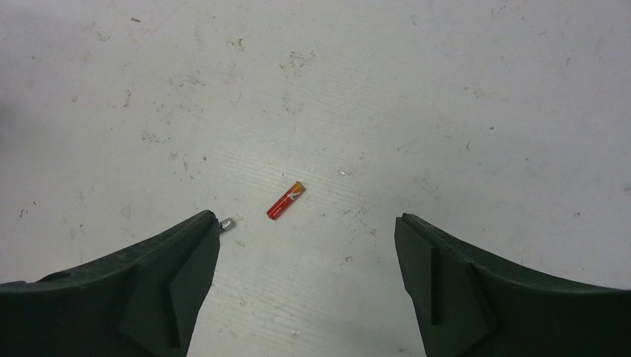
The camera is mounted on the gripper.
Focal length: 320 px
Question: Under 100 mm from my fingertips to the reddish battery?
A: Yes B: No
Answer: B

